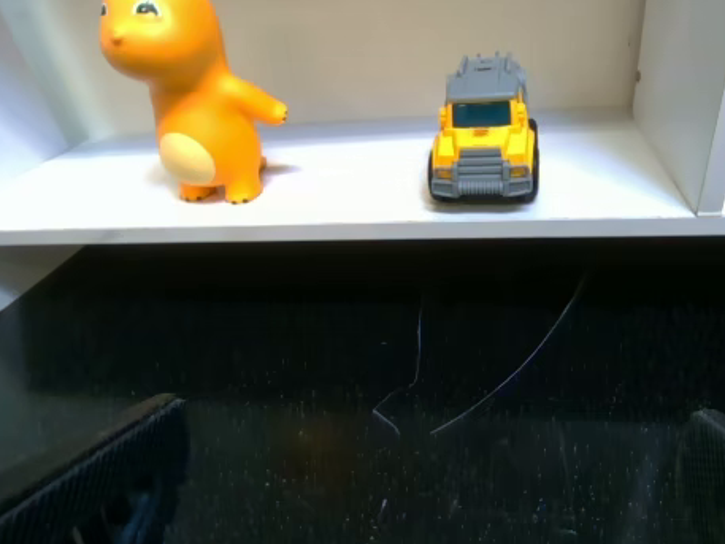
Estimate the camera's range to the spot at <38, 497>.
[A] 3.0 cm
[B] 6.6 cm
B
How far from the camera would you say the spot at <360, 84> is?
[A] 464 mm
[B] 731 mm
A
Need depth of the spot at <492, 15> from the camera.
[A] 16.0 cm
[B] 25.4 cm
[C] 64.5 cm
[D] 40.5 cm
D
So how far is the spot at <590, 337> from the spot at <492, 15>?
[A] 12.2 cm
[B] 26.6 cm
B
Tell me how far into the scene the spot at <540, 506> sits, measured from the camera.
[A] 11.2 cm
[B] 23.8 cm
B
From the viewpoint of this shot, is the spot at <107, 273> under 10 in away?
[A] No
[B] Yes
A
